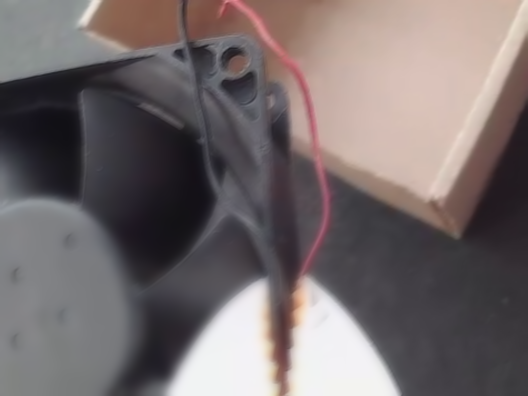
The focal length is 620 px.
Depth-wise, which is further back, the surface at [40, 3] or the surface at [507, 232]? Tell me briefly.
It would be the surface at [40, 3].
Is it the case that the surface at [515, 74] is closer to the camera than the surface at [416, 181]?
Yep.
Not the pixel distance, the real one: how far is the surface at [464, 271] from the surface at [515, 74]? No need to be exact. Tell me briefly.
About 99 millimeters apart.
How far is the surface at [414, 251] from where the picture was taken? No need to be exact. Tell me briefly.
Approximately 268 millimeters.
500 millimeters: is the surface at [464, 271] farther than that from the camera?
Nope.
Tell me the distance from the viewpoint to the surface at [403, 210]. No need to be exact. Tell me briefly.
268 millimeters or so.
